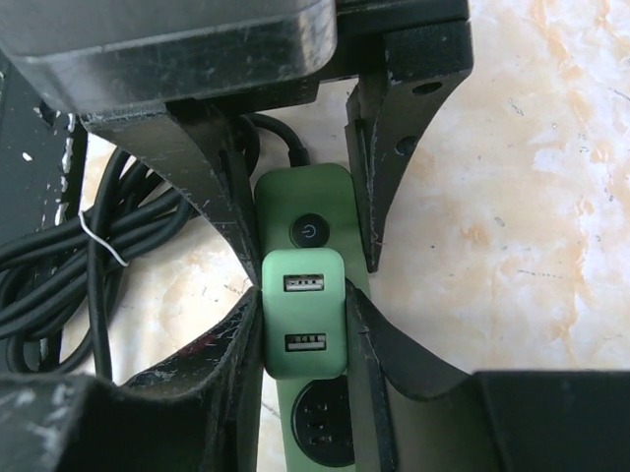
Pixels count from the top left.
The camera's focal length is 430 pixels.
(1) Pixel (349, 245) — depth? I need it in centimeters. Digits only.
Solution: 19
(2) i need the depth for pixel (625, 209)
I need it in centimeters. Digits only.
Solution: 21
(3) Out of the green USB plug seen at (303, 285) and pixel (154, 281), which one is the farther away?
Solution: pixel (154, 281)
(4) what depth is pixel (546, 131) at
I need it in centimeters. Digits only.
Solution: 22
